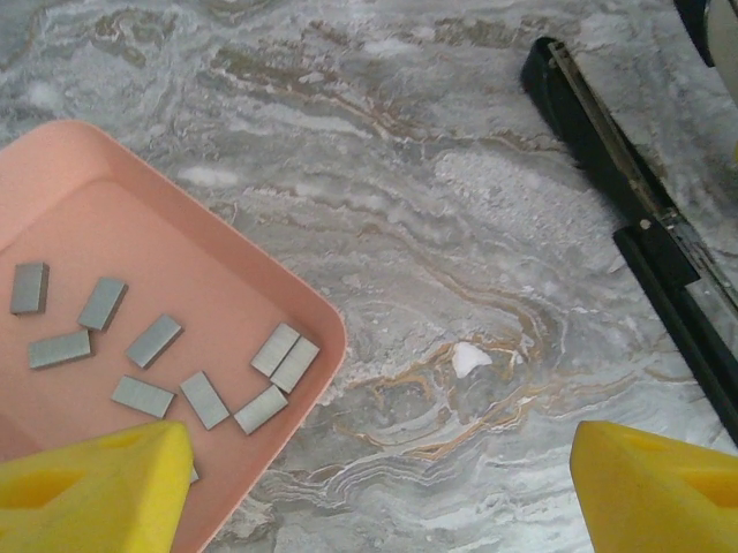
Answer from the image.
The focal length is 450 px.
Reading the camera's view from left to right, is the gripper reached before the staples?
no
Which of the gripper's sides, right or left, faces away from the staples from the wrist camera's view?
right
